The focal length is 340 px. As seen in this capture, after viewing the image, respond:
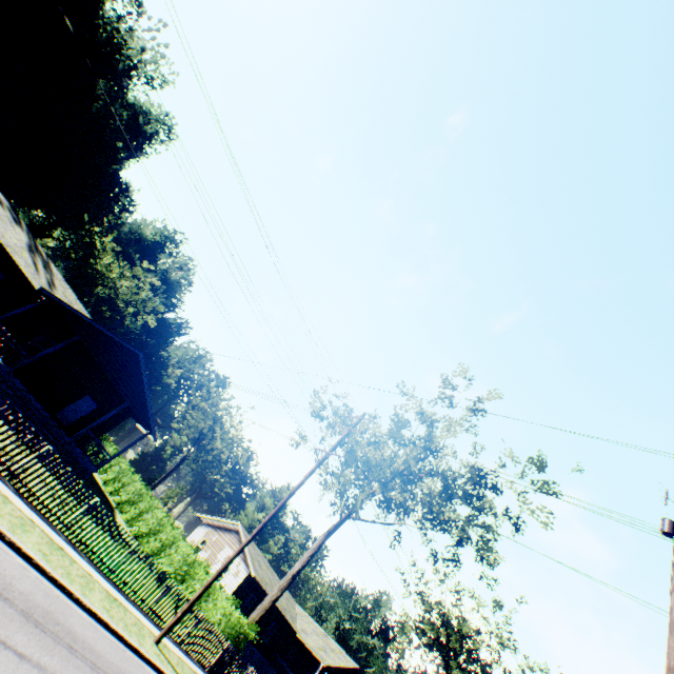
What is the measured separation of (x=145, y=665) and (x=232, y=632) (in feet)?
26.1

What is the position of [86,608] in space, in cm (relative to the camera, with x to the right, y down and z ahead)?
(-645, 699, 869)

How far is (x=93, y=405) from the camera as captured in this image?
966 inches

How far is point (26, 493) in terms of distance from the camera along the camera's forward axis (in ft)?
35.6

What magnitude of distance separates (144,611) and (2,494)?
297 inches

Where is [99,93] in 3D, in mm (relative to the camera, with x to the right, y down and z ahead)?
(-25347, -26021, 35969)

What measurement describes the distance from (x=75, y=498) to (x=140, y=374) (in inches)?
467

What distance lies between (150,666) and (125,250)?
77.1 m

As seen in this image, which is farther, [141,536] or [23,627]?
[141,536]

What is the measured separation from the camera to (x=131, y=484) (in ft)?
95.8

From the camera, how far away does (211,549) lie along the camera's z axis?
3478 cm

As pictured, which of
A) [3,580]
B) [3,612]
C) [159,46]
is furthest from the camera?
[159,46]

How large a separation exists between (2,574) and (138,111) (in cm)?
6635

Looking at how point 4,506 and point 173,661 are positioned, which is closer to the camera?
point 4,506

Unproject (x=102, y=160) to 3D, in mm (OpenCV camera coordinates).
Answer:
(-29920, -22524, 43031)

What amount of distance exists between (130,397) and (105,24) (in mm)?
47512

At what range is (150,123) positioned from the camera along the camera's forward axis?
58344 millimetres

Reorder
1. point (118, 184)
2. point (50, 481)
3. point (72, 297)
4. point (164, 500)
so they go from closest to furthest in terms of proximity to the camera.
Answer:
point (50, 481)
point (72, 297)
point (118, 184)
point (164, 500)

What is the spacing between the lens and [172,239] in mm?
78688

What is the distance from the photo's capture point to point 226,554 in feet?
110

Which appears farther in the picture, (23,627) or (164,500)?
(164,500)

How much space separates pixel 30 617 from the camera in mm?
6320

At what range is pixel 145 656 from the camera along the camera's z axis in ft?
32.1
